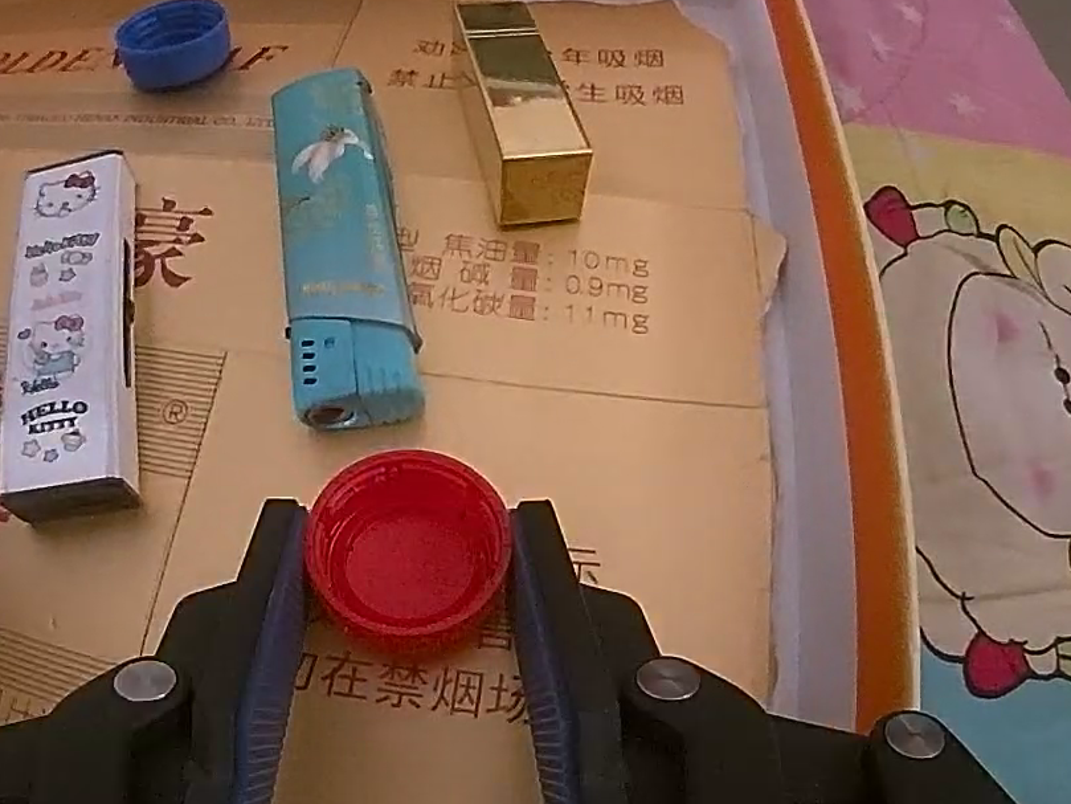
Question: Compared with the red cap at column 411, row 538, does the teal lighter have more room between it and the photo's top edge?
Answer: no

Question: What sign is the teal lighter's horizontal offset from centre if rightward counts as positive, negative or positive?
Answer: negative

